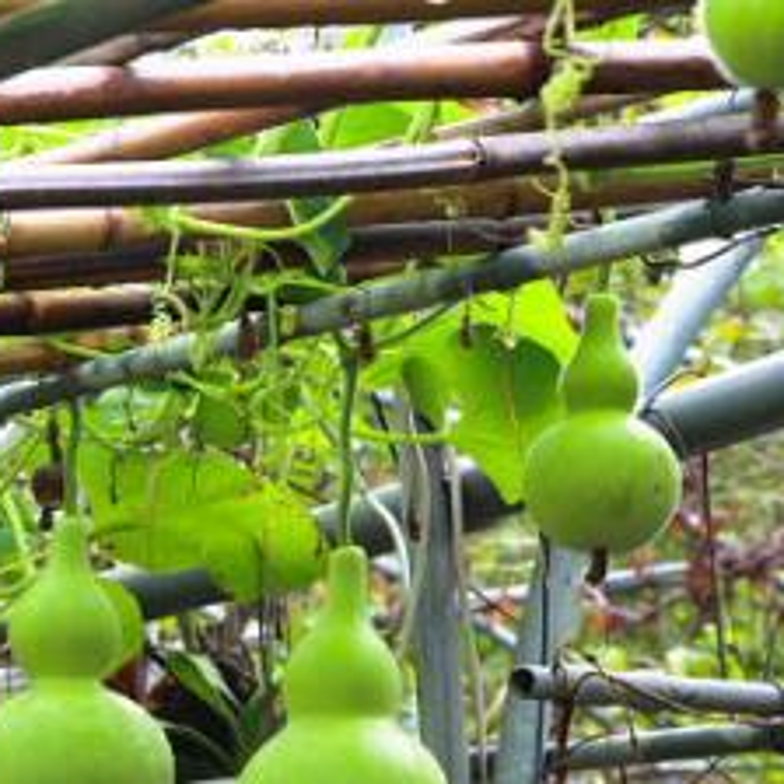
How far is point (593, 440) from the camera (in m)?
2.446
